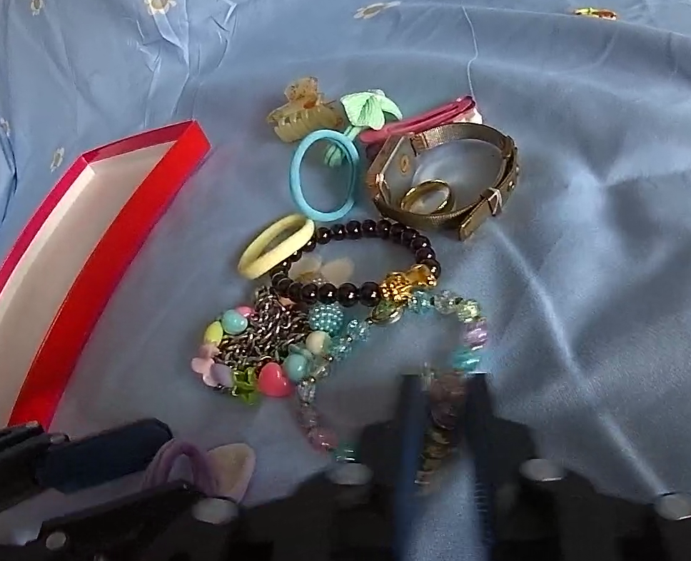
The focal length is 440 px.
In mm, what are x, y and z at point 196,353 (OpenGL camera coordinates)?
(-66, -31, -183)

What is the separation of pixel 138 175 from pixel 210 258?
19.3 centimetres

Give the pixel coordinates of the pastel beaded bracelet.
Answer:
(455,355)

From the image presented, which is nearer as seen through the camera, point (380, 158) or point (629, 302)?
point (629, 302)

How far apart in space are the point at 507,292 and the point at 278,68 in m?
0.298

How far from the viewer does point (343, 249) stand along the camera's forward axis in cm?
18.6

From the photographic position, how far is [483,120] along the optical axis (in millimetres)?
189

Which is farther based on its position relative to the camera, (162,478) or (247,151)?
(247,151)

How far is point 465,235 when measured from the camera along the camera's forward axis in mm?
154

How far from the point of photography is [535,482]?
0.229 feet

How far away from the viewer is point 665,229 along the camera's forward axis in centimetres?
11.6

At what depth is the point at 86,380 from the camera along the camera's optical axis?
214 millimetres

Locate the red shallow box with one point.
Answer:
[93,241]

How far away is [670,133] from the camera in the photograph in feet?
0.437

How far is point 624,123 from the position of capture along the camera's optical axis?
0.479 ft

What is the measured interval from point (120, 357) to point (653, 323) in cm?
23.3

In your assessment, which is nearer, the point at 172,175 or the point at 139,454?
the point at 139,454

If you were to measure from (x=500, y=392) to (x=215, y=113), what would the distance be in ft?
1.147

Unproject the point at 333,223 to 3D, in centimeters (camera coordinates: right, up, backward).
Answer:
(-0.6, 2.6, -19.7)
